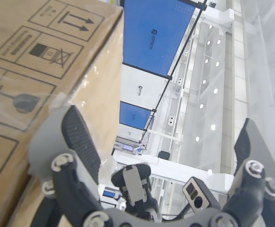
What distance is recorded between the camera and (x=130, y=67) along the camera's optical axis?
3209 millimetres

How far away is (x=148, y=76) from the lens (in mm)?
3258

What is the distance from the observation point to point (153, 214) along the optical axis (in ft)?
0.80

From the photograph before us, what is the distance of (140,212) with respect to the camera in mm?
234

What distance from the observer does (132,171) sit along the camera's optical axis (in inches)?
9.67

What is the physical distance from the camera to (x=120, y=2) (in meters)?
2.27

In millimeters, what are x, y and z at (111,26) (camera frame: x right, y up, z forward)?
(-19, 65, 128)

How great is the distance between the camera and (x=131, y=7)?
2.28 metres

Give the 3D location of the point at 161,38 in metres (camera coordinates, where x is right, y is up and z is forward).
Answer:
(0.359, 1.119, 2.503)

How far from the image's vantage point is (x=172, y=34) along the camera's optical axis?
237.9 centimetres

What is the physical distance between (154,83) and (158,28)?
3.698 feet

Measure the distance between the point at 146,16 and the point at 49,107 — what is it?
2582 millimetres

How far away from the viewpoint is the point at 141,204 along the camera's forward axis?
23.8 cm

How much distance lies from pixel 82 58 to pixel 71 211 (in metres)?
0.08

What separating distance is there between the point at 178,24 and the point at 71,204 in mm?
2557

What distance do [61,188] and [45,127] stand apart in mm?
31

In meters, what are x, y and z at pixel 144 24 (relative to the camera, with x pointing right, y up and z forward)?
(0.107, 1.279, 2.401)
